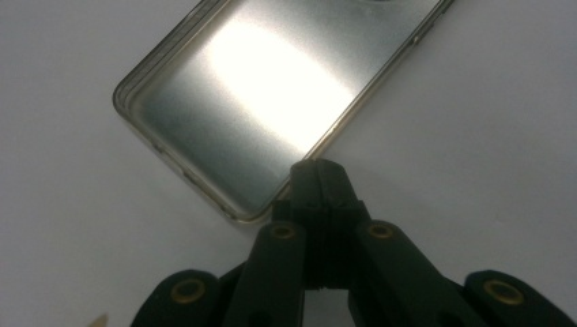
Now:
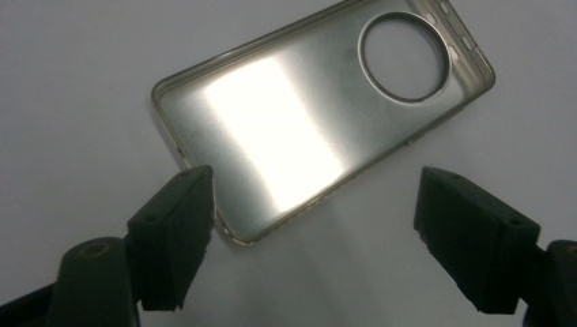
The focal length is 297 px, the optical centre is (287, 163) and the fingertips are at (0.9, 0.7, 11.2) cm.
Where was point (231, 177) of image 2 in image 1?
[224, 153]
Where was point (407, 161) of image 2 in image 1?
[429, 65]
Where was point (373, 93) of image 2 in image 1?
[354, 5]
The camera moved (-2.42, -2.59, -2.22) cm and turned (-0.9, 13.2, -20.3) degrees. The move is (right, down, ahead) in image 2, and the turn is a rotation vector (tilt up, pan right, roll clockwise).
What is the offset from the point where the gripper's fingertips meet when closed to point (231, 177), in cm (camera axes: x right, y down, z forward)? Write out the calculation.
In image 1: (224, 153)
Lens distortion: small
Corrected for the turn = (224, 153) rotated by (0.9, -13.2, 20.3) degrees = (158, 112)
Parallax in x = 158 - 231 = -73 px
Pixels from centre = 158 - 287 = -129 px
Depth = (focal length * move right - pixels from centre * move ahead) / parallax = (297 * (-2.42) - (-129) * (-2.22)) / (-73) = (-718.74 - 286.38) / (-73) = -1005.12 / (-73) = 13.8 cm
Right of the camera = (x - centre x) * depth / focal length = (231 - 287) * 13.8 / 297 = -2.6 cm
Down from the camera = (y - centre y) * depth / focal length = (177 - 163) * 13.8 / 297 = 0.7 cm
Offset = (right, down, depth) - fingertips = (-2.6, 0.7, 13.8) - (0.9, 0.7, 11.2) = (-3.5, 0.0, 2.6) cm
Between the fingers? no
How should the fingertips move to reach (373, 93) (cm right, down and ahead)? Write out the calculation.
In image 1: (354, 5)
Lens distortion: small
Corrected for the turn = (354, 5) rotated by (0.9, -13.2, 20.3) degrees = (335, 26)
Parallax in y = 26 - 93 = -67 px
Pixels from centre = 26 - 163 = -137 px
Depth = (focal length * move down - pixels from centre * move ahead) / parallax = (297 * (-2.59) - (-137) * (-2.22)) / (-67) = (-769.23 - 304.14) / (-67) = -1073.37 / (-67) = 16.0 cm
Right of the camera = (x - centre x) * depth / focal length = (373 - 287) * 16.0 / 297 = 4.6 cm
Down from the camera = (y - centre y) * depth / focal length = (93 - 163) * 16.0 / 297 = -3.8 cm
Offset = (right, down, depth) - fingertips = (4.6, -3.8, 16.0) - (0.9, 0.7, 11.2) = (3.7, -4.5, 4.8) cm
Between the fingers? no
